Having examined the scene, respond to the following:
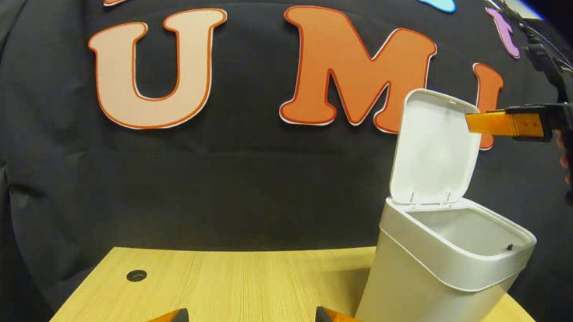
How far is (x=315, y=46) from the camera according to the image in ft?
1.52

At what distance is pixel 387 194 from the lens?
0.59m

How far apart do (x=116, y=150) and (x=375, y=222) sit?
65.4 centimetres

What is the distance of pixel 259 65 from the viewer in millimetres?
458

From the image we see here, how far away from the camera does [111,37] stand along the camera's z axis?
1.227ft

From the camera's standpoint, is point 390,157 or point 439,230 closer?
point 439,230

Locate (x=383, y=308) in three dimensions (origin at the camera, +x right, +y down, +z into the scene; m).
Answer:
(0.161, 0.243, 0.300)

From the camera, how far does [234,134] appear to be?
0.49 meters

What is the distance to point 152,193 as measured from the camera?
48.7cm

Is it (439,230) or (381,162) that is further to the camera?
(381,162)

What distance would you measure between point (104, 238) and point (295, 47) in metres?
0.68

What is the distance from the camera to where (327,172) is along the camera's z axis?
0.55 m

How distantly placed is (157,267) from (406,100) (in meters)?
0.61

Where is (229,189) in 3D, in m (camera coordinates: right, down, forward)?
(-0.121, 0.066, 0.517)

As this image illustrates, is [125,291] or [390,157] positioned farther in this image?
[390,157]

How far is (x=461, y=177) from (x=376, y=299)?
28.8 centimetres

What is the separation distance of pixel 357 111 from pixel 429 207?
10.57 inches

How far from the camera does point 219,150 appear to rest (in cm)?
49.0

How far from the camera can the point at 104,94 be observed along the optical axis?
40.6 centimetres

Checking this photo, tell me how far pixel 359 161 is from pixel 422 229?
31.7 centimetres

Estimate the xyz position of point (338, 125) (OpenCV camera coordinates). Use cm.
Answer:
(11.1, -8.7, 52.2)
